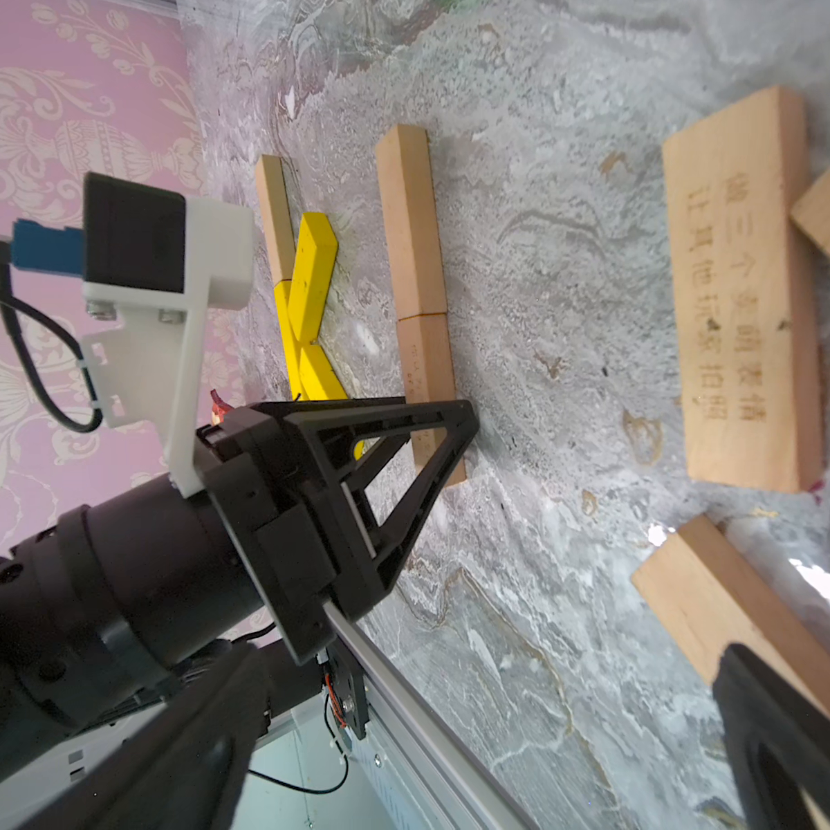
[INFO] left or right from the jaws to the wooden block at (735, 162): Right.
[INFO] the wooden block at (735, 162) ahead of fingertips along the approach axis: 4.4 cm.
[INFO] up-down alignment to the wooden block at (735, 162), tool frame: 8.7 cm up.
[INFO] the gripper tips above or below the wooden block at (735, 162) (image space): Below.
